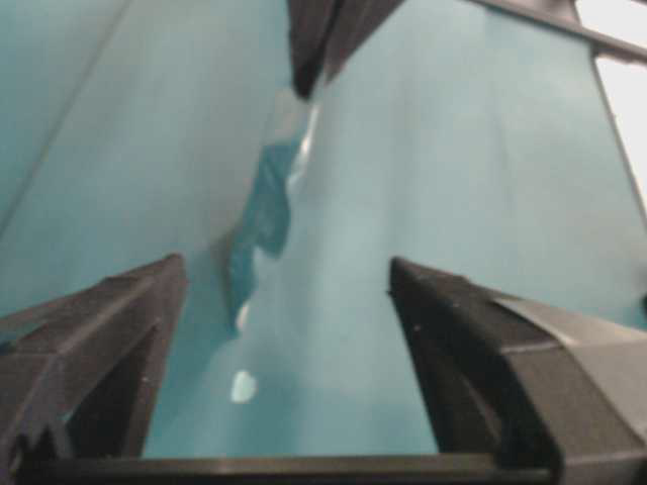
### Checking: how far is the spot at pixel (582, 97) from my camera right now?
roughly 0.62 m

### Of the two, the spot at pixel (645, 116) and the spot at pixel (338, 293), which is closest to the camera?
the spot at pixel (338, 293)

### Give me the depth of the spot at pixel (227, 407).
roughly 0.33 m

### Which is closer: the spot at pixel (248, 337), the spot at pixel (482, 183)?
the spot at pixel (248, 337)

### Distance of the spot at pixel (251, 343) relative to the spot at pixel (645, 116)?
roughly 0.48 m

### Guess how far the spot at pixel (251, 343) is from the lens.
roughly 0.36 m

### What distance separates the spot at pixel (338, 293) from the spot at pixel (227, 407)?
roughly 0.10 m

